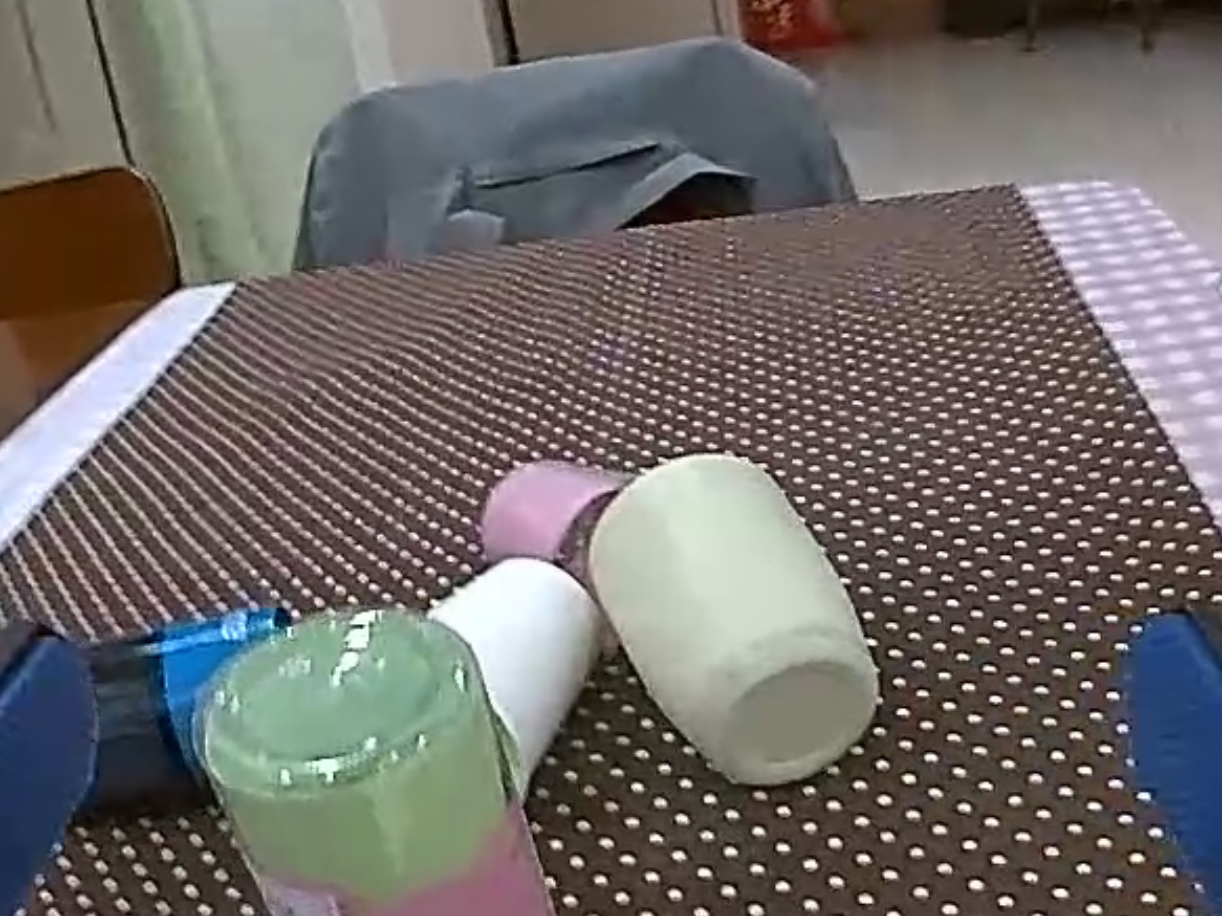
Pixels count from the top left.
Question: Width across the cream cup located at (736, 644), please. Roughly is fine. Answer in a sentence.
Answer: From the image, the width of the cream cup located at (736, 644) is estimated at 7 centimeters.

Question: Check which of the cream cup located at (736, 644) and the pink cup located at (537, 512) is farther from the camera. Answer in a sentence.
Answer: Of the cream cup located at (736, 644) and the pink cup located at (537, 512), the more distant from the viewpoint is the pink cup.

